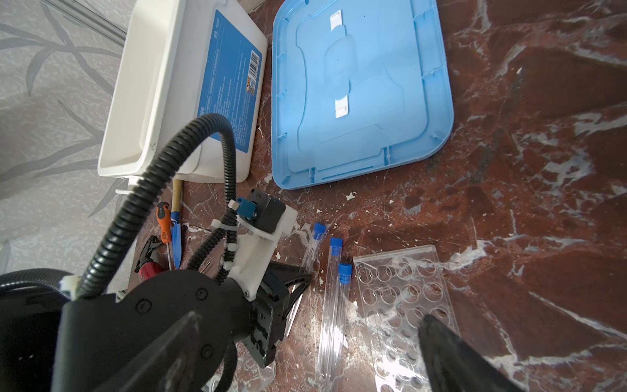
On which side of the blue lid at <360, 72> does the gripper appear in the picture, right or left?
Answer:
Left
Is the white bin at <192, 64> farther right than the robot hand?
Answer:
No
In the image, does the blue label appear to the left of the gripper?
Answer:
Yes
